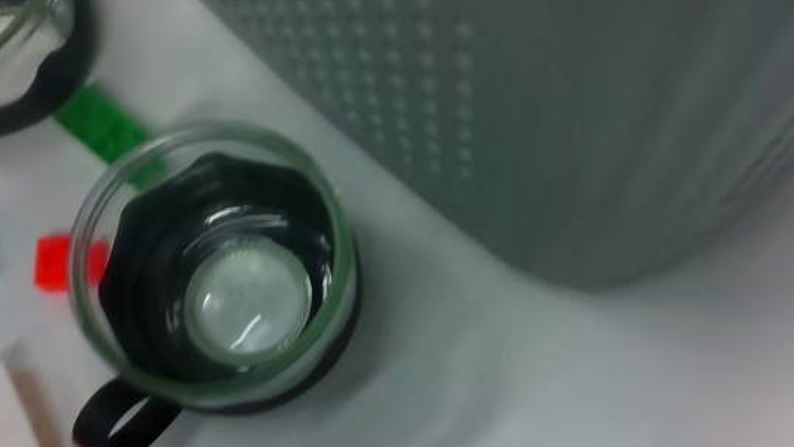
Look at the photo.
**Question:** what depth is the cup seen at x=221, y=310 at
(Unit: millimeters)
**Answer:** The cup seen at x=221, y=310 sits about 274 millimeters away.

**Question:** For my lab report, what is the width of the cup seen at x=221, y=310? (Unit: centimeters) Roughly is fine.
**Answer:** Close to 7 centimeters.

